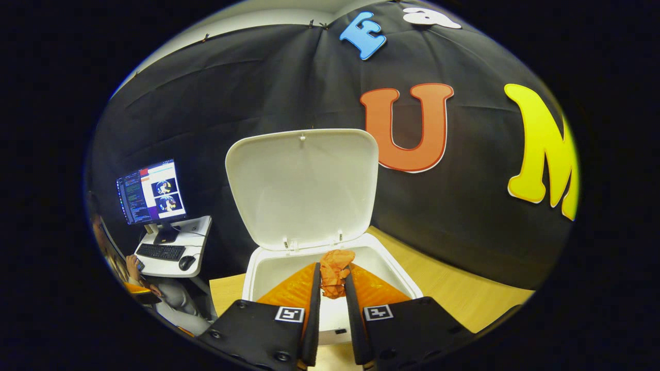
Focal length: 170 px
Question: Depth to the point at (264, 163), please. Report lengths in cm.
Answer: Somewhere near 17.5 cm.

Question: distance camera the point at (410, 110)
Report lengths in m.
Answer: Depth: 0.362 m.

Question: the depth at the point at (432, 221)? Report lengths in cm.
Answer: It's about 39.6 cm away.

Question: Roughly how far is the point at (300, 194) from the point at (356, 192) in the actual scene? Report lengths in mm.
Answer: Somewhere around 76 mm.

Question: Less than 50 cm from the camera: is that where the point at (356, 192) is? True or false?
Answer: True.

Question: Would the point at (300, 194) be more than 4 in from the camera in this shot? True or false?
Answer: True.

